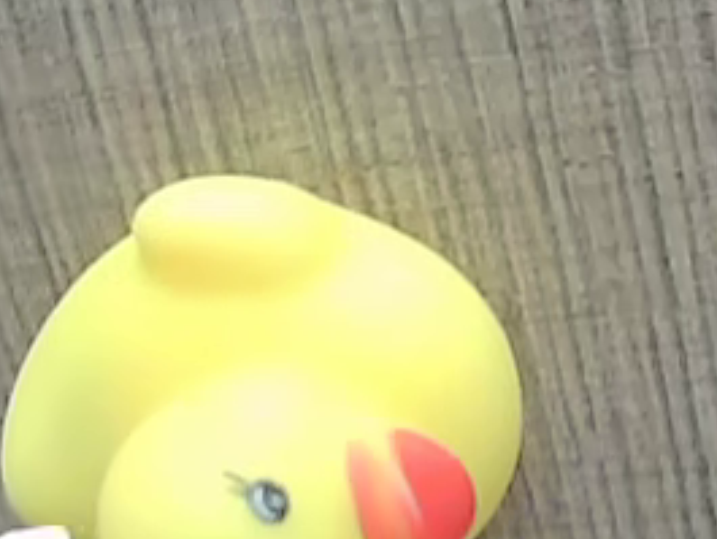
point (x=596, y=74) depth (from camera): 10.4 centimeters.
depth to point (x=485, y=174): 10.9 centimeters.
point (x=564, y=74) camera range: 10.4 centimeters.
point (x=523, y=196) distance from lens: 10.9 centimeters.
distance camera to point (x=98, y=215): 11.3 centimeters.
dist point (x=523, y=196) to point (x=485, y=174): 0.3 centimeters.
